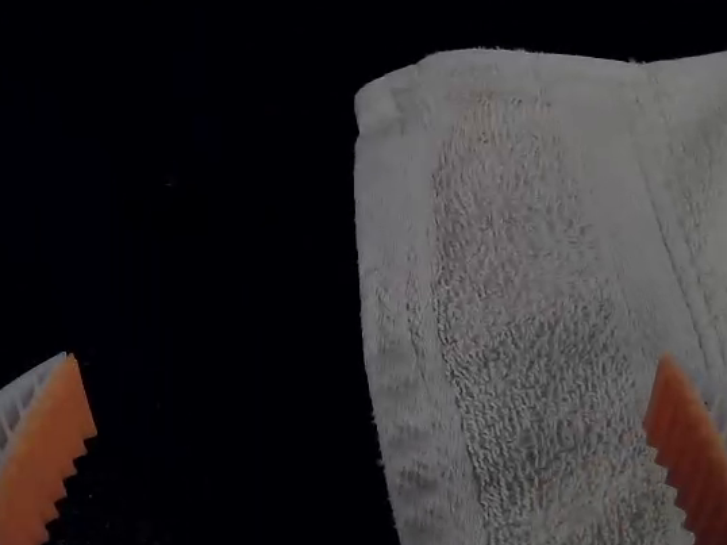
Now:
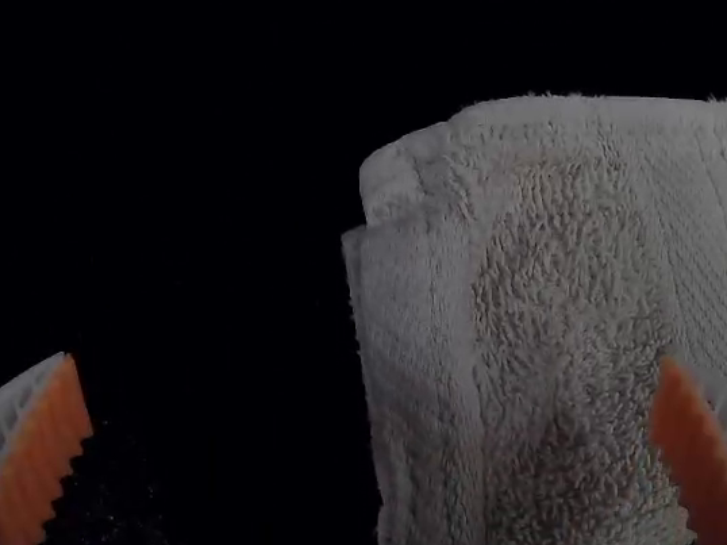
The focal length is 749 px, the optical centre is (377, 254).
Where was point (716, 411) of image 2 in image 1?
on the gripper
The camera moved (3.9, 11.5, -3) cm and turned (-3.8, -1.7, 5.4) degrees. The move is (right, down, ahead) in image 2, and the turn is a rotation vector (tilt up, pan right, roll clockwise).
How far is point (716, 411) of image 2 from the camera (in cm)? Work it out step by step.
In image 1: it moves with the camera, so can't triangulate
Depth ≈ 9.7 cm
